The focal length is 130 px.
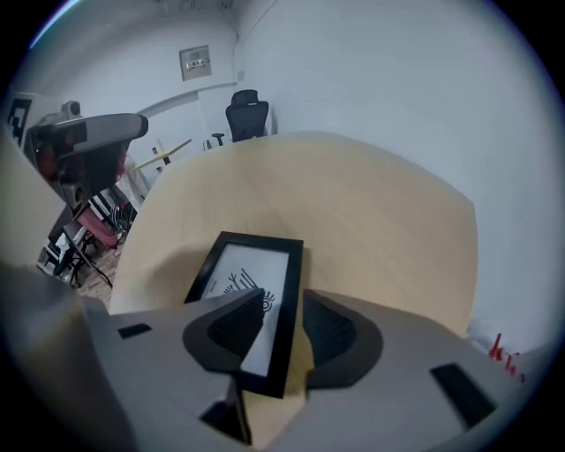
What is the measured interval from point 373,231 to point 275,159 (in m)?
0.352

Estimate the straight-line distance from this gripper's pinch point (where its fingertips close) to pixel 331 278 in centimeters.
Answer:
6.5

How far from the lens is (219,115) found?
1.568 meters

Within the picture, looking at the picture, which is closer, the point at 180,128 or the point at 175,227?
the point at 175,227

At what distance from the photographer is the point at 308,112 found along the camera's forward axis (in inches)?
30.34

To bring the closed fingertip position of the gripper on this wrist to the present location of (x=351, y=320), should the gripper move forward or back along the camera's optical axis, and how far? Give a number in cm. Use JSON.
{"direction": "back", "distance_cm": 5.1}

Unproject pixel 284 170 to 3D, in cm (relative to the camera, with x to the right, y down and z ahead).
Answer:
(0.3, -14.1, 33.2)

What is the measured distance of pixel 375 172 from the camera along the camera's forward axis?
304 millimetres

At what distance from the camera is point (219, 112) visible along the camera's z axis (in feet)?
5.051

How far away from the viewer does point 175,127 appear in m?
1.381

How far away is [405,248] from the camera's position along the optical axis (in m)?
0.146

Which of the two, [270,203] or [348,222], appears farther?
[270,203]

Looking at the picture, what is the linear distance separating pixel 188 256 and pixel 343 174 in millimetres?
361

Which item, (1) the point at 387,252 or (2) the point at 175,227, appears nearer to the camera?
(1) the point at 387,252

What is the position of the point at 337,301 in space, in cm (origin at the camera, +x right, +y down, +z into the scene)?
(3.4, 4.8, 7.3)

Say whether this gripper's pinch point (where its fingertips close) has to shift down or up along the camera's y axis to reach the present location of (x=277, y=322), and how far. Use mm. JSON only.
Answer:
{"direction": "down", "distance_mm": 32}

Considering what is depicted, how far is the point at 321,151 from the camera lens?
438mm

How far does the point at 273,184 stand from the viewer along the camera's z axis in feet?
0.944

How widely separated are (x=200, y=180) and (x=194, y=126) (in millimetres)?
2121

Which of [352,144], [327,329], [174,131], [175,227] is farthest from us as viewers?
[174,131]

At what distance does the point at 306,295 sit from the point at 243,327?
5.0cm

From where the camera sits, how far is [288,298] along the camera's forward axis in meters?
0.113

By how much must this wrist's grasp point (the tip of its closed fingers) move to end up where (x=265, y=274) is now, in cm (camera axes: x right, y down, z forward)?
(-1.2, -0.2, 2.4)

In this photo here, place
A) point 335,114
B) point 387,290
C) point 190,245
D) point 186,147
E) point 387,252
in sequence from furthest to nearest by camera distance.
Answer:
point 186,147 → point 335,114 → point 190,245 → point 387,252 → point 387,290

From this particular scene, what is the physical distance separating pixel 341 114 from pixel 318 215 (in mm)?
754

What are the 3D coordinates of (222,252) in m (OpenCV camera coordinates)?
(-0.074, 0.032, 0.150)

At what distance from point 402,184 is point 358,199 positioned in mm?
160
